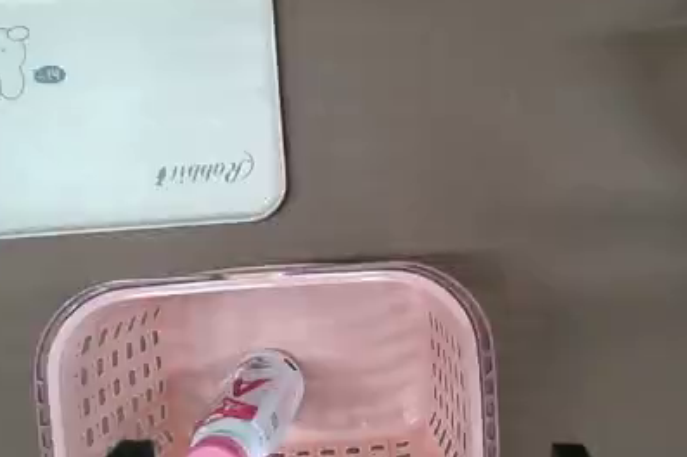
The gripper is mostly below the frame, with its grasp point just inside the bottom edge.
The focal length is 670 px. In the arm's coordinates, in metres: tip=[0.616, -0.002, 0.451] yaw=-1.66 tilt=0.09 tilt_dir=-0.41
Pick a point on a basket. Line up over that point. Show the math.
Basket: at (462, 383)
Going straight down, the gripper lands at: (378, 269)
Error right in the picture ≈ 0.060 m
Error up in the picture ≈ -0.066 m
Picture right, in the arm's axes = (cos(yaw), sin(yaw)) = (cos(-1.66), sin(-1.66)) = (-0.089, -0.996)
Picture up, in the arm's axes = (-sin(yaw), cos(yaw)) = (0.996, -0.089)
Move = error right × picture right + error up × picture up = 0.060 × (-0.089, -0.996) + (-0.066) × (0.996, -0.089) = (-0.071, -0.054) m
Goal = tip + move = (0.616, -0.002) + (-0.071, -0.054) = (0.545, -0.056) m
Distance to move = √((-0.071)² + (-0.054)²) = 0.089 m
Lined up to begin with (within 0.02 m)? 0.089 ≥ 0.02, so no
